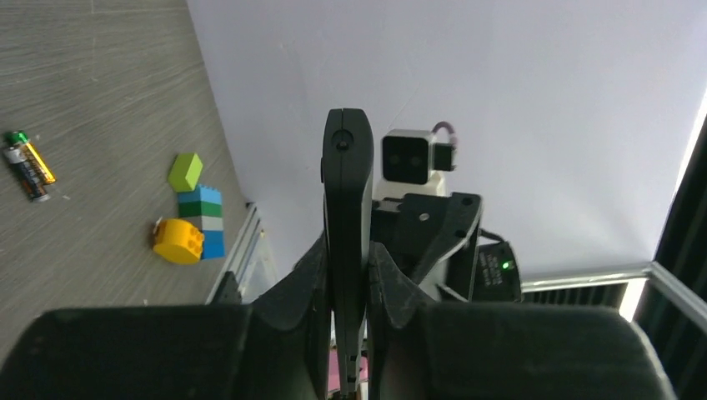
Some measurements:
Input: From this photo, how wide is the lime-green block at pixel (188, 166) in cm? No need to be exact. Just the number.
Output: 3
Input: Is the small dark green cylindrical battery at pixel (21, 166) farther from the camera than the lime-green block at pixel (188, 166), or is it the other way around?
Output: lime-green block
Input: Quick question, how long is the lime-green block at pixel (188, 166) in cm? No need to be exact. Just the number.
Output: 6
